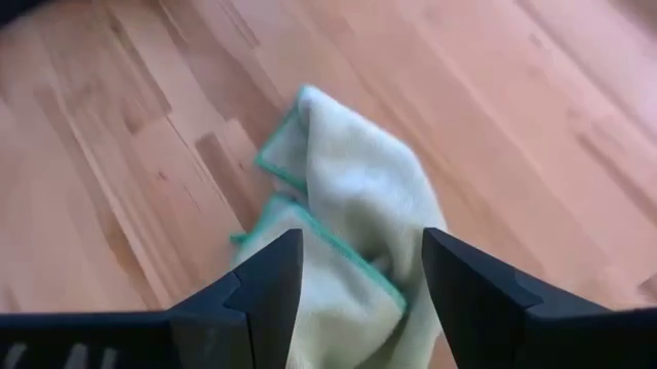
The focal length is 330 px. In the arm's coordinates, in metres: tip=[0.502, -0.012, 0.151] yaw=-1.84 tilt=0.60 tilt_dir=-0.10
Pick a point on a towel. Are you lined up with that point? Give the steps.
Towel: pixel (356, 196)
Where the gripper would land if lowered straight down: (367, 255)
Offset right in the picture ≈ -0.007 m
Offset up in the picture ≈ 0.044 m
Picture right, in the arm's axes = (cos(yaw), sin(yaw)) = (cos(-1.84), sin(-1.84)) = (-0.266, -0.964)
Picture up, in the arm's axes = (-sin(yaw), cos(yaw)) = (0.964, -0.266)
Move = offset right × picture right + offset up × picture up = -0.007 × (-0.266, -0.964) + 0.044 × (0.964, -0.266) = (0.044, -0.005) m
Goal = tip + move = (0.502, -0.012) + (0.044, -0.005) = (0.546, -0.017) m
Distance to move = √(0.044² + (-0.005)²) = 0.044 m
Lined up (within 0.02 m)? 0.044 ≥ 0.02, so no
